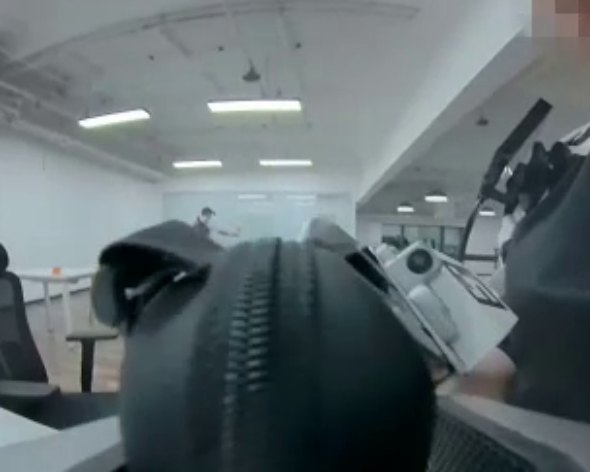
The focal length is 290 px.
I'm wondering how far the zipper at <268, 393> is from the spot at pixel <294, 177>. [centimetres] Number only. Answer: 543.6
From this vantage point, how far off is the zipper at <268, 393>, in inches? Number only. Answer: 2.4
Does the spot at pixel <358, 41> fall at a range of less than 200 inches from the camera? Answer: yes
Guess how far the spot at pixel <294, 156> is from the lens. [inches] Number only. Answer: 208.4
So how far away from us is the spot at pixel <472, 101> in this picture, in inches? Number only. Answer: 77.2
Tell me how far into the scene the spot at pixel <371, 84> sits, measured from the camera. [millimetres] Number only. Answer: 3583
